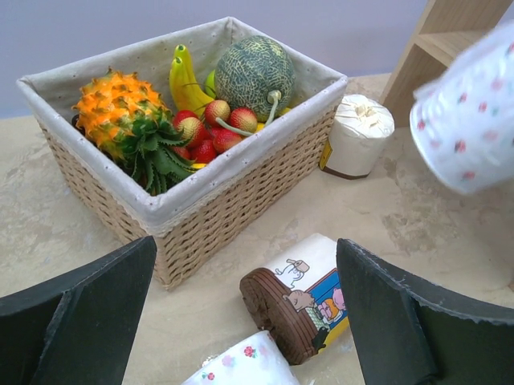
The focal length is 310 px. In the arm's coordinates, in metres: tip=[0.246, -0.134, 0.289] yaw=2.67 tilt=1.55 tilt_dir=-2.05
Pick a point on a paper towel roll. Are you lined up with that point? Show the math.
Paper towel roll: at (293, 298)
Going straight down, the gripper lands at: (228, 347)
Error right in the picture ≈ 0.062 m
Error up in the picture ≈ 0.047 m
Picture right, in the arm's axes = (cos(yaw), sin(yaw)) = (cos(2.67), sin(2.67)) = (-0.891, 0.454)
Picture up, in the arm's axes = (-sin(yaw), cos(yaw)) = (-0.454, -0.891)
Move = error right · picture right + error up · picture up = 0.062 · (-0.891, 0.454) + 0.047 · (-0.454, -0.891) = (-0.077, -0.014) m
Goal = tip + move = (0.246, -0.134) + (-0.077, -0.014) = (0.169, -0.148) m
Distance to move = √((-0.077)² + (-0.014)²) = 0.078 m
Lined up (within 0.02 m)? 0.078 ≥ 0.02, so no
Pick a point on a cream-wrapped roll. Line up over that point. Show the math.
Cream-wrapped roll: at (363, 127)
Going straight down, the gripper lands at: (228, 347)
Error right in the picture ≈ 0.193 m
Error up in the picture ≈ 0.325 m
Picture right, in the arm's axes = (cos(yaw), sin(yaw)) = (cos(2.67), sin(2.67)) = (-0.891, 0.454)
Picture up, in the arm's axes = (-sin(yaw), cos(yaw)) = (-0.454, -0.891)
Move = error right · picture right + error up · picture up = 0.193 · (-0.891, 0.454) + 0.325 · (-0.454, -0.891) = (-0.320, -0.202) m
Goal = tip + move = (0.246, -0.134) + (-0.320, -0.202) = (-0.074, -0.336) m
Distance to move = √((-0.320)² + (-0.202)²) = 0.378 m
Lined up already (within 0.02 m)? 0.378 ≥ 0.02, so no
